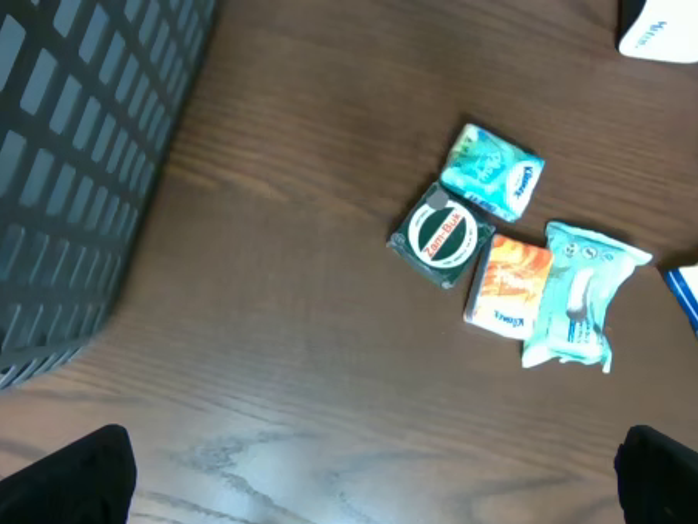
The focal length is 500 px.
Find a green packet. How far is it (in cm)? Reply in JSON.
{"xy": [440, 237], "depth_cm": 40.2}
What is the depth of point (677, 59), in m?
0.450
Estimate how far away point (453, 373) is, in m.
0.420
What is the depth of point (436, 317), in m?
0.423
